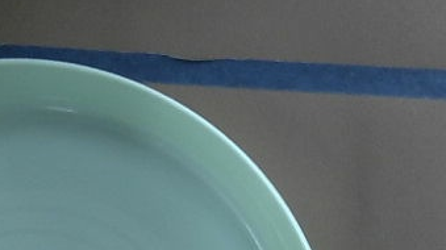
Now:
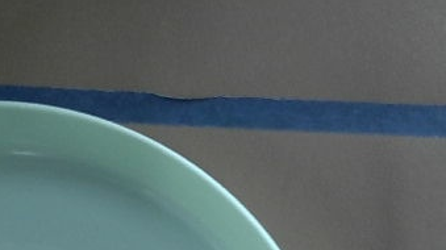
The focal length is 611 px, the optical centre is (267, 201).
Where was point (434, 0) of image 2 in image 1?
out of view
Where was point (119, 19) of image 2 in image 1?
out of view
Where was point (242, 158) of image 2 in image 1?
[247, 116]
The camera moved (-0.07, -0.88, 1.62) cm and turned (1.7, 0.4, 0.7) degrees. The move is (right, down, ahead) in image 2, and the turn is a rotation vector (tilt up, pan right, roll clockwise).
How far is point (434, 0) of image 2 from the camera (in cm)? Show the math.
Match in image 1: out of view, so can't triangulate
Depth by eye: about 18.6 cm
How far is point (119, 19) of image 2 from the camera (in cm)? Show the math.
Match in image 1: out of view, so can't triangulate
Depth by eye: about 18.6 cm
